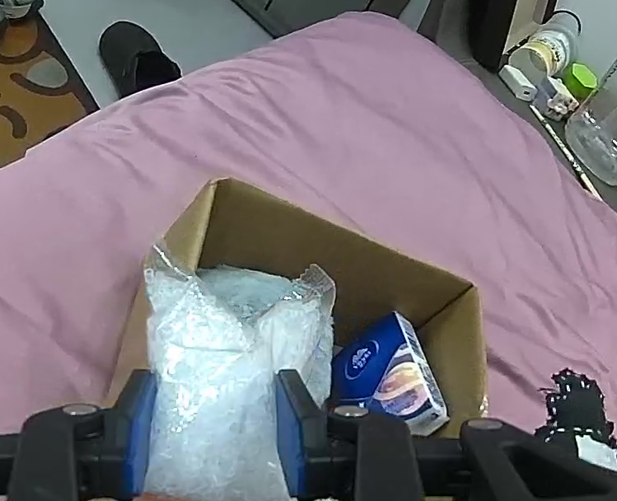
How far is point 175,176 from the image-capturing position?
384 millimetres

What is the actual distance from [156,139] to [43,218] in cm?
10.3

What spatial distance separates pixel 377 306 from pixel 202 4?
119.2 cm

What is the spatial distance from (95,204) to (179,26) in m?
1.014

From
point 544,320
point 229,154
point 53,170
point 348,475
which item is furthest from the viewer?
point 544,320

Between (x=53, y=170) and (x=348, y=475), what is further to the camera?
(x=53, y=170)

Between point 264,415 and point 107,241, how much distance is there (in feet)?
0.745

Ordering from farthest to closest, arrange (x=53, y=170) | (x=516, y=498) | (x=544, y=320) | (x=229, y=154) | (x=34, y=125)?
(x=34, y=125) > (x=544, y=320) > (x=229, y=154) > (x=53, y=170) > (x=516, y=498)

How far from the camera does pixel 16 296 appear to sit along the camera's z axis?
0.957 feet

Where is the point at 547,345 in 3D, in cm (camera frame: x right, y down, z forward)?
(19.3, 7.5, 46.3)

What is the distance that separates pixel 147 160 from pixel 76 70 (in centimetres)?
76.2

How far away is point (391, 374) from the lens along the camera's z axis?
0.309 m

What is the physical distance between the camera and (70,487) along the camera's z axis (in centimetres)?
7.3

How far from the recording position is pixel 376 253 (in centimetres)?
31.1

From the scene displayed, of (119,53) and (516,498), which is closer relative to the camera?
(516,498)

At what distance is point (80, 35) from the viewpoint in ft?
3.559

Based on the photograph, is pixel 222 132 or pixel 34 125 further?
pixel 34 125

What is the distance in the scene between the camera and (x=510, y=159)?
0.585m

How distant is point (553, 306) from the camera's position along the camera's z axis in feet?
1.608

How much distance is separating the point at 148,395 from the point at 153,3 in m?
1.292

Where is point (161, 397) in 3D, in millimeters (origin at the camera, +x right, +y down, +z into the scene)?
(-32, 33, 132)

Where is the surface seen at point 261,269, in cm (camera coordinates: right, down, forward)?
(-2.4, 1.0, 32.1)

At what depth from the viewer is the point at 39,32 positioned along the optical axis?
1.024m
